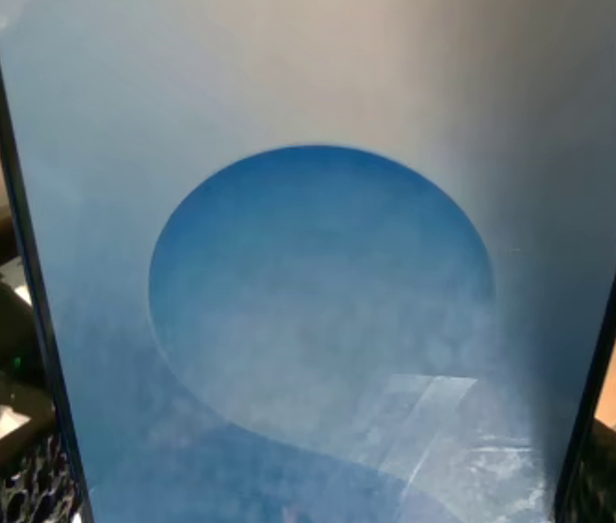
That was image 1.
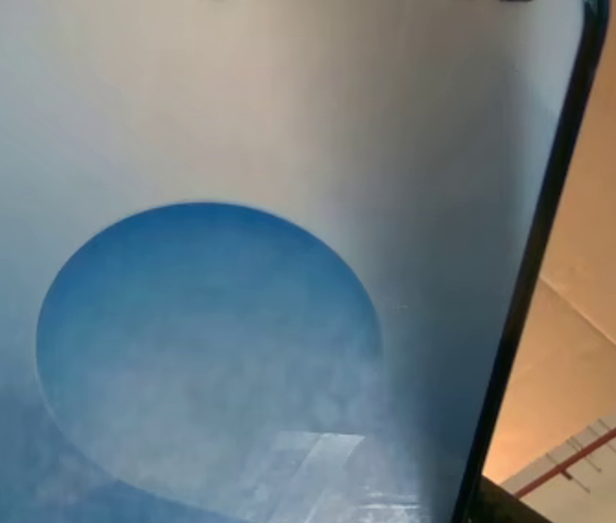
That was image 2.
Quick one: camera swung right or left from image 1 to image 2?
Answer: right
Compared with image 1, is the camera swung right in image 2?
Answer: yes
